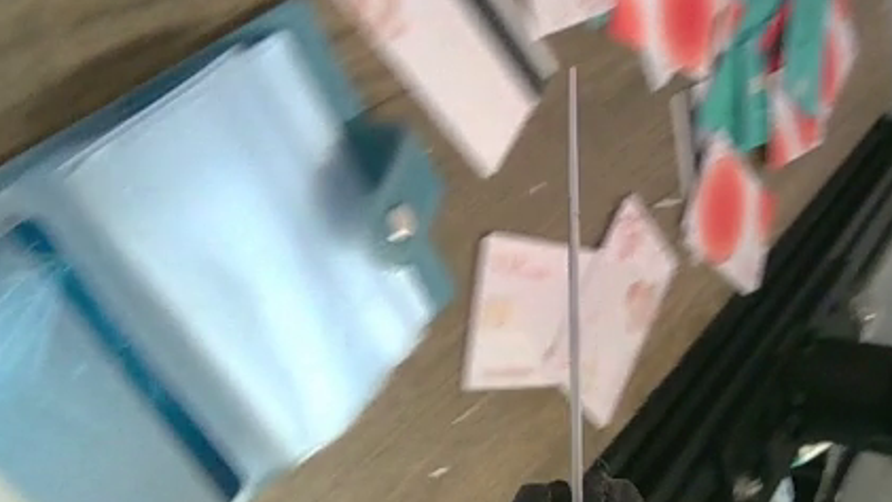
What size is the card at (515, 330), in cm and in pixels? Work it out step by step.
Real size ≈ 5.6 cm
Edges: (509, 388), (525, 235)
Apparent size = √((525 - 509)² + (388 - 235)²) = 154 px
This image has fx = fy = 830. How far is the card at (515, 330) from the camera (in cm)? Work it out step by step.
Depth = focal length × real size / apparent size = 830 × 5.6 / 154 = 30.2 cm
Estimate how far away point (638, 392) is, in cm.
37.4
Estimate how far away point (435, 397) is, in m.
0.274
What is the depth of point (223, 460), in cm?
20.4
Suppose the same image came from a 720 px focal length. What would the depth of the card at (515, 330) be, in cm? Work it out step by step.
Depth = focal length × real size / apparent size = 720 × 5.6 / 154 = 26.2 cm
